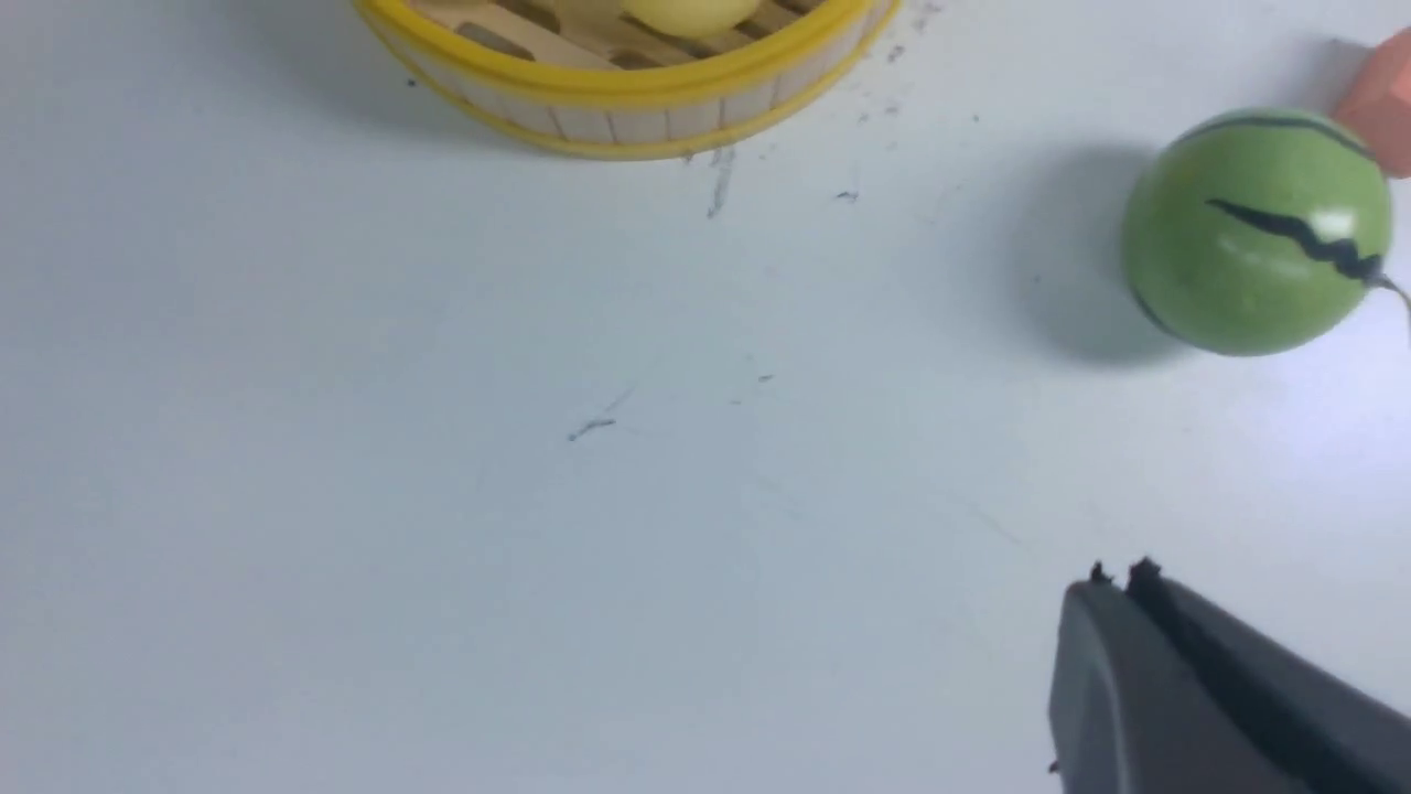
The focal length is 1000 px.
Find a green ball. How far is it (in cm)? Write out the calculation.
Position in the image: (1257, 229)
Edge pixels: (1257, 109), (1257, 354)
Apparent size = 354 - 109 = 245 px
Physical size: about 7.1 cm
Distance = focal length * physical size / apparent size = 1000 * 7.1 / 245 = 29.0 cm
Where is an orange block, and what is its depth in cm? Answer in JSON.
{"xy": [1374, 111], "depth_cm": 32.7}
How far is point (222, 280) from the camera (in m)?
0.35
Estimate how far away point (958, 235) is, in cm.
35.1
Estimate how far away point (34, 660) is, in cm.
35.0
